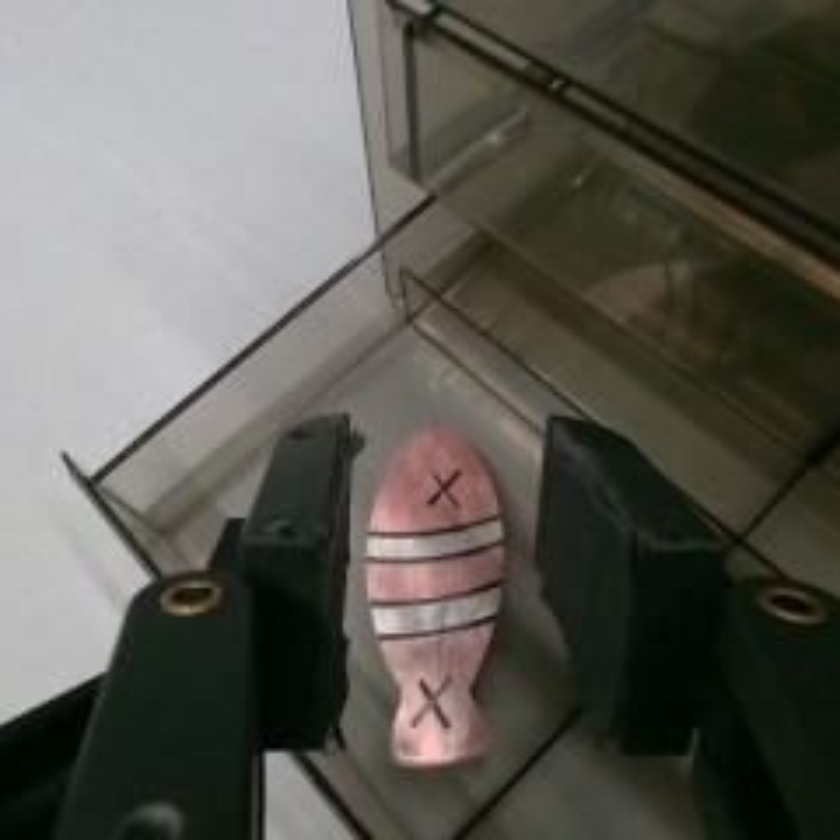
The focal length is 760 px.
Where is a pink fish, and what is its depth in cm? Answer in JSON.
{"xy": [435, 540], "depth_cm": 11.8}
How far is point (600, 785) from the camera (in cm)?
11.6
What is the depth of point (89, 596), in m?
0.139
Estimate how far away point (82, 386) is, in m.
0.160
